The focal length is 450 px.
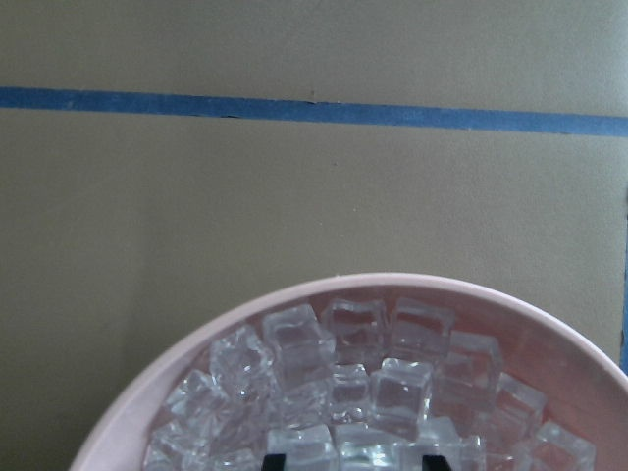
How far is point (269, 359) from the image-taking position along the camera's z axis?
6.87 inches

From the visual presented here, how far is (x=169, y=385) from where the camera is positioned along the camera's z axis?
6.62 inches

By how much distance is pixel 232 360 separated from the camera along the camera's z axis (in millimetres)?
172

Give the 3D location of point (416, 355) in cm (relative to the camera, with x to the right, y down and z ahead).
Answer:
(4.1, 4.9, 18.2)

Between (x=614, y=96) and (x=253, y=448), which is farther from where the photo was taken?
(x=614, y=96)

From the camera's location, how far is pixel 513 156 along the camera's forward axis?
0.766 feet

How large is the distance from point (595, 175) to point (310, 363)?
0.179 metres

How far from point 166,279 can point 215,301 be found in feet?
0.088

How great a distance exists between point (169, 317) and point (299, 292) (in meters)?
0.120

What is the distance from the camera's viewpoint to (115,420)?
0.130 metres

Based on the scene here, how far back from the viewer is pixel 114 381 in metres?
0.226

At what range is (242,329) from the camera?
0.171 meters

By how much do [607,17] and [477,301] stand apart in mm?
191

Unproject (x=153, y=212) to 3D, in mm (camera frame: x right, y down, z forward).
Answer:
(-80, -11, 225)

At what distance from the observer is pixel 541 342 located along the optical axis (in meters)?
0.154

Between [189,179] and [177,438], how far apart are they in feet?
0.386

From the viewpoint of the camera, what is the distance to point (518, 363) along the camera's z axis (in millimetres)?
180

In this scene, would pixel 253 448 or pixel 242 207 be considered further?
pixel 242 207

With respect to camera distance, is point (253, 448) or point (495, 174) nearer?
point (253, 448)

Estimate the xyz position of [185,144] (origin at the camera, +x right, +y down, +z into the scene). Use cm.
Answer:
(-6.4, -4.4, 22.5)

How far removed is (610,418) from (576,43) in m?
0.183
